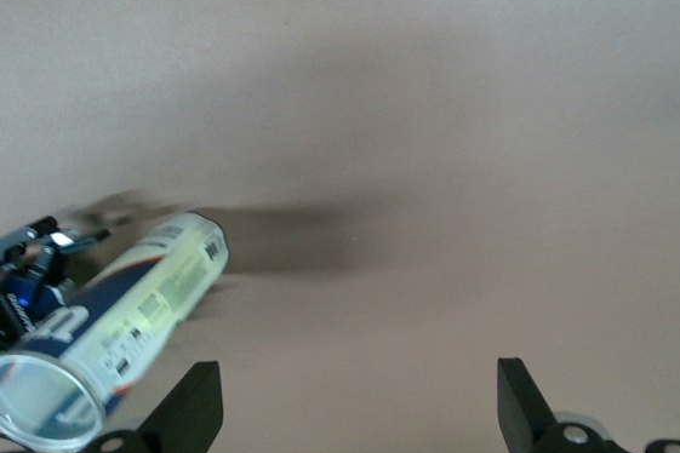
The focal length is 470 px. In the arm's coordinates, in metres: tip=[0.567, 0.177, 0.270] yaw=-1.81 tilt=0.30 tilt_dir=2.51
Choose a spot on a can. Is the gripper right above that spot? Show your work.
Can: pixel (68, 371)
Going straight down, the gripper lands at: (410, 146)
Error right in the picture ~ -0.183 m
Error up in the picture ~ -0.076 m
Picture right, in the arm's axes = (cos(yaw), sin(yaw)) = (cos(-1.81), sin(-1.81)) = (-0.237, -0.972)
Picture up, in the arm's axes = (-sin(yaw), cos(yaw)) = (0.972, -0.237)
Move = error right * picture right + error up * picture up = -0.183 * (-0.237, -0.972) + (-0.076) * (0.972, -0.237) = (-0.031, 0.196) m
Target = tip + move = (0.567, 0.177) + (-0.031, 0.196) = (0.536, 0.373) m
Distance to move = sqrt((-0.031)**2 + 0.196**2) = 0.198 m
Lined up (within 0.02 m)? 0.198 >= 0.02, so no
